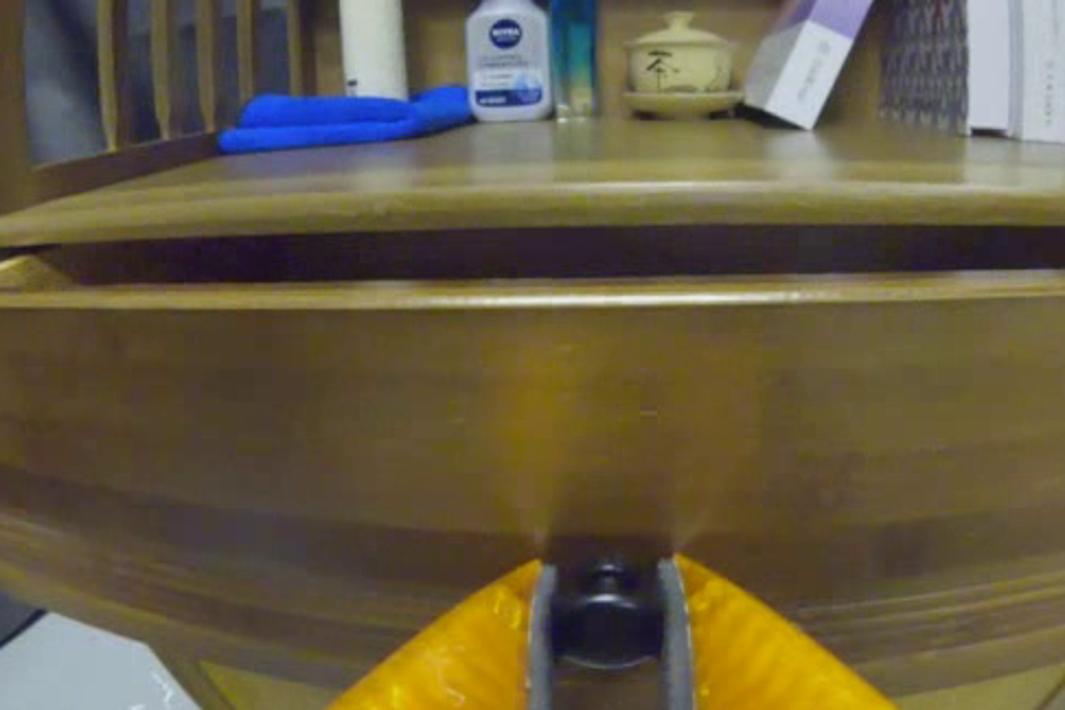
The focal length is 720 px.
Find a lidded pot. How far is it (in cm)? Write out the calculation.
Position in the image: (682, 60)
Edges: (625, 65), (733, 65)
Apparent size = 733 - 625 = 108 px
Physical size ≈ 7.1 cm
Depth = focal length * physical size / apparent size = 720 * 7.1 / 108 = 47.3 cm
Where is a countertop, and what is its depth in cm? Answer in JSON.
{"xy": [632, 189], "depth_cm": 20.3}
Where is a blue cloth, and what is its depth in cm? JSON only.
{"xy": [342, 121], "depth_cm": 40.0}
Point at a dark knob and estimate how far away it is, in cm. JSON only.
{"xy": [608, 610], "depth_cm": 12.9}
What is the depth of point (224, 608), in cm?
17.2
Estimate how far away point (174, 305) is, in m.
0.139
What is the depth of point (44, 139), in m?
0.827
